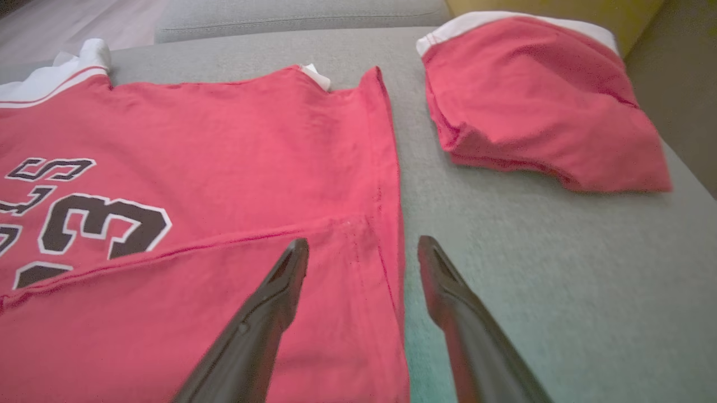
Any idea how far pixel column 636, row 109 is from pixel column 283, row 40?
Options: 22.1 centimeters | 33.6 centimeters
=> 33.6 centimeters
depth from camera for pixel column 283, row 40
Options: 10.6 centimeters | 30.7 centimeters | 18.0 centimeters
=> 30.7 centimeters
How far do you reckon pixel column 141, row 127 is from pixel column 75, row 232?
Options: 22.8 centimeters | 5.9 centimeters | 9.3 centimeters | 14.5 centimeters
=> 9.3 centimeters
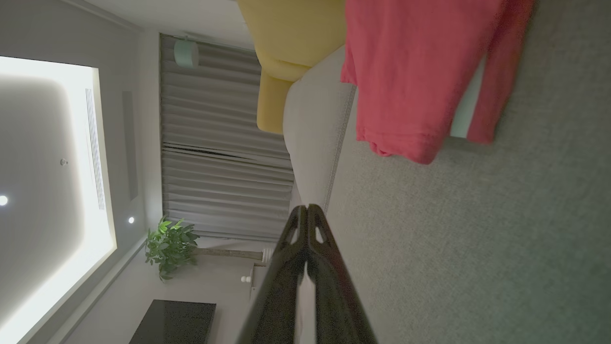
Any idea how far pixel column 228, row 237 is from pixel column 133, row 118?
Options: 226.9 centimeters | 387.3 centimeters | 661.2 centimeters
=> 226.9 centimeters
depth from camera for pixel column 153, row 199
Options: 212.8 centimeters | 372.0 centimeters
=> 372.0 centimeters
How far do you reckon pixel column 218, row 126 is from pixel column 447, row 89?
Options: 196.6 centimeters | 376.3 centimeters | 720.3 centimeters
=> 376.3 centimeters
